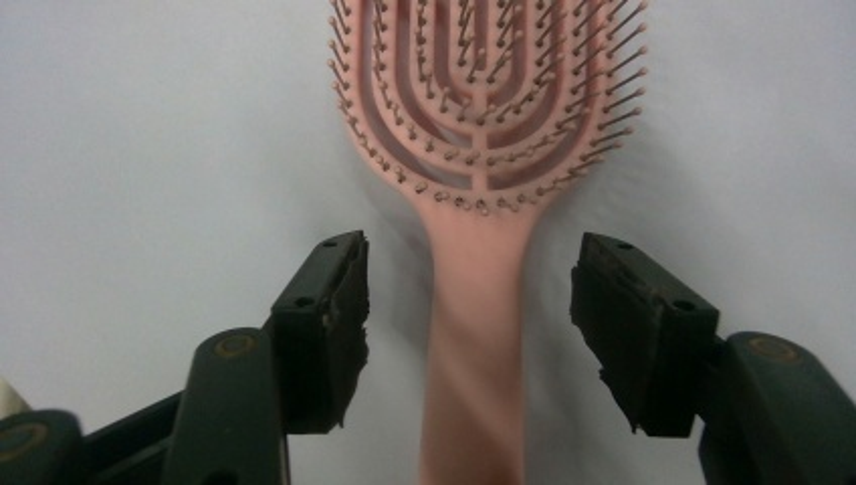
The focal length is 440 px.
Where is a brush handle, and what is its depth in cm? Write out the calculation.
Pixel: (473, 389)
Edges: (428, 348), (519, 349)
Span in the image = √((519 − 428)² + (349 − 348)²) = 91 px
True span ≈ 2.1 cm
Distance from the camera = focal length × true span / span in the image = 440 × 2.1 / 91 = 10.2 cm
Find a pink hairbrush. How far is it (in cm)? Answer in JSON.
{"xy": [485, 89], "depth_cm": 10.4}
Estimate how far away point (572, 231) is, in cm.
12.0
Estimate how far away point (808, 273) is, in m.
0.12
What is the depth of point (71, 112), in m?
0.12
